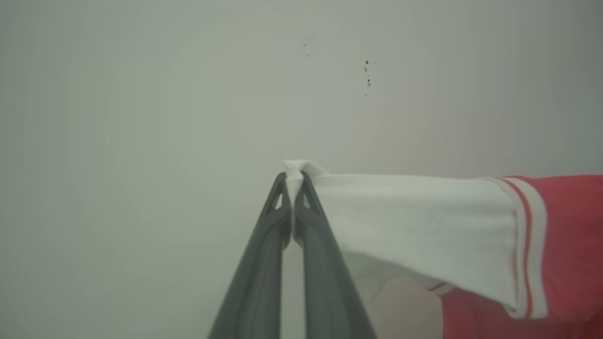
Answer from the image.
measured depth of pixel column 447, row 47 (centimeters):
43.1
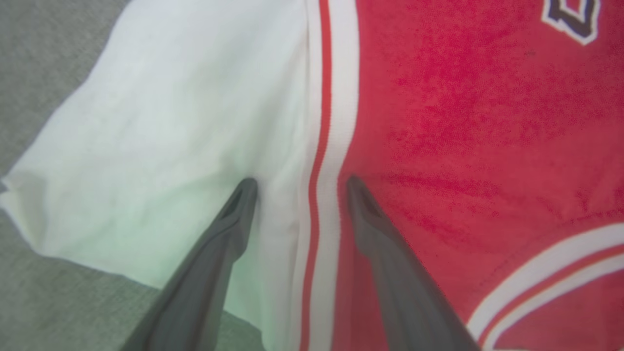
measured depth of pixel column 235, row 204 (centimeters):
8.7
